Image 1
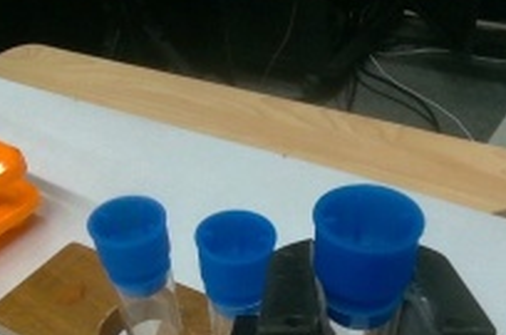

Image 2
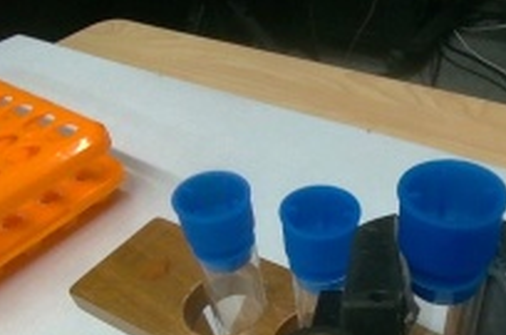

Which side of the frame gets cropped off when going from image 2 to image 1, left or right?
left
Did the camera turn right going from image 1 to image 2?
no
